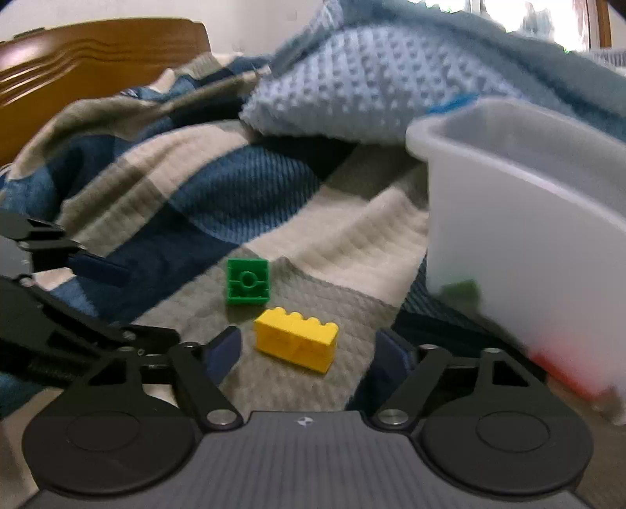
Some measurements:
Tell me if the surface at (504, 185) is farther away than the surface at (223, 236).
no

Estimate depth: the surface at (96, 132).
0.360 m

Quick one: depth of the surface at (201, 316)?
0.209 m

